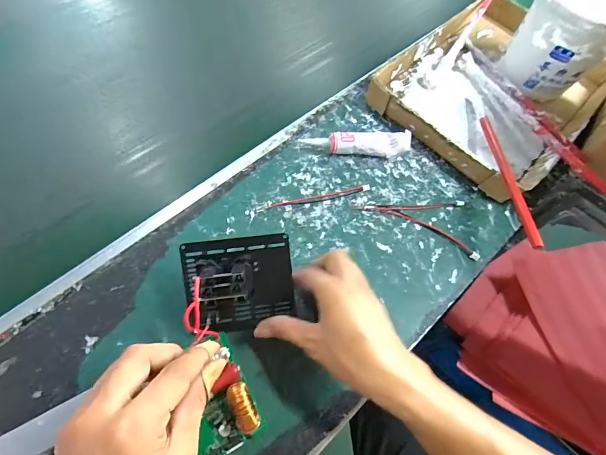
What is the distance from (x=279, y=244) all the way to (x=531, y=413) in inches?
28.45

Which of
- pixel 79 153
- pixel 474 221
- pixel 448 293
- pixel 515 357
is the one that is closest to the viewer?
pixel 448 293

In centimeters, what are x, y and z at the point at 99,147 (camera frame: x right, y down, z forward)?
(-58.9, -23.2, 101.2)

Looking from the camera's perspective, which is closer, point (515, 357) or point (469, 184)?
point (469, 184)

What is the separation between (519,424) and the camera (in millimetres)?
724

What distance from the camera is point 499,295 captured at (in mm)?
884

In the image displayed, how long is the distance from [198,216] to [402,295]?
0.237 m

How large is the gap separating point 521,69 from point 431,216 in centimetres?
28.8

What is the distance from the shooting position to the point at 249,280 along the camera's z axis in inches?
12.88

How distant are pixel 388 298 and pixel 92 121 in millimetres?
1000

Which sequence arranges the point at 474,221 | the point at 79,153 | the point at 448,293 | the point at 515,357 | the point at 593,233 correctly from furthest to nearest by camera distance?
1. the point at 79,153
2. the point at 515,357
3. the point at 593,233
4. the point at 474,221
5. the point at 448,293

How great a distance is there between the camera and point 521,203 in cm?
36.2

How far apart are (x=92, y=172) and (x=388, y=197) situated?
37.76 inches

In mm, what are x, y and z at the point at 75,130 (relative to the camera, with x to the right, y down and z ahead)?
(-630, -269, 966)

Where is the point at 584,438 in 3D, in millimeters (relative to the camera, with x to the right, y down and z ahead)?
(538, 403, 679)

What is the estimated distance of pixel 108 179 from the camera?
1058 millimetres

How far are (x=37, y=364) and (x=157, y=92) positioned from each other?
0.922 m

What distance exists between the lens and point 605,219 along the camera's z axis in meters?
0.471

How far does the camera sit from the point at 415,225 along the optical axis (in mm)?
407

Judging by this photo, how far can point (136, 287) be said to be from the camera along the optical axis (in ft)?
1.160

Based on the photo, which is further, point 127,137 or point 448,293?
point 127,137

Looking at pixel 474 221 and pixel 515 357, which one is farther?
pixel 515 357

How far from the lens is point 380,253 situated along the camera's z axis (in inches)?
15.36
